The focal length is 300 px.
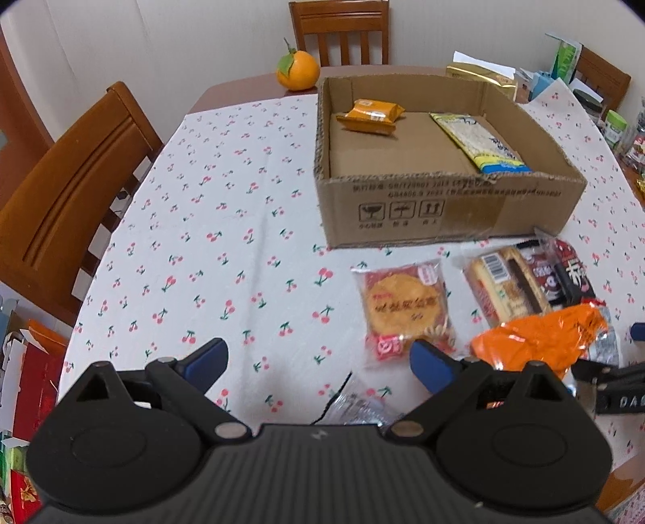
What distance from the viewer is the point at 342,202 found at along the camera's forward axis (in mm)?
215

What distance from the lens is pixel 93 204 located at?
354 millimetres

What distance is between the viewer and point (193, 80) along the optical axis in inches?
42.82

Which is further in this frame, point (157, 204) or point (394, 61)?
point (394, 61)

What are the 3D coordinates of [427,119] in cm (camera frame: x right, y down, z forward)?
(15.1, -21.3, 36.4)

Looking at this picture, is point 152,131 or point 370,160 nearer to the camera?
point 370,160

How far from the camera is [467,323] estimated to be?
21.0 centimetres

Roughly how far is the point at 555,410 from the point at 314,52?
1.300m

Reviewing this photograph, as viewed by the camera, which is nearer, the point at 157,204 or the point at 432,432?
the point at 432,432

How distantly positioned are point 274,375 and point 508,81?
0.560 metres

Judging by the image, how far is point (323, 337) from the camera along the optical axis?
21.9 centimetres

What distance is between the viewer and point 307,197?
30.4cm

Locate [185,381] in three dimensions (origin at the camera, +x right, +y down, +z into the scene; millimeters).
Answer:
(-40, 33, 79)

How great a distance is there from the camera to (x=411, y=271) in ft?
0.720

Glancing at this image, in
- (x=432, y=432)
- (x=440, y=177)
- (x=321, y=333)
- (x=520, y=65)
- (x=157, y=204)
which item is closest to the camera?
(x=432, y=432)

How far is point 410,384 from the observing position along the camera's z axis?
0.191 metres

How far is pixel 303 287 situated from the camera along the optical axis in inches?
9.64

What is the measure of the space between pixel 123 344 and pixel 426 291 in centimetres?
26.3

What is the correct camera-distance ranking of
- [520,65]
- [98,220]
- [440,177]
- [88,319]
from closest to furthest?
[440,177] < [88,319] < [98,220] < [520,65]

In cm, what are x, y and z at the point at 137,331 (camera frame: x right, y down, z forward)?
(-16.6, 5.5, 23.4)

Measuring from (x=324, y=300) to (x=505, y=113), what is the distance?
0.346m

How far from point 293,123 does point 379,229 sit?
255 millimetres

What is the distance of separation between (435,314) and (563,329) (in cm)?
11.1
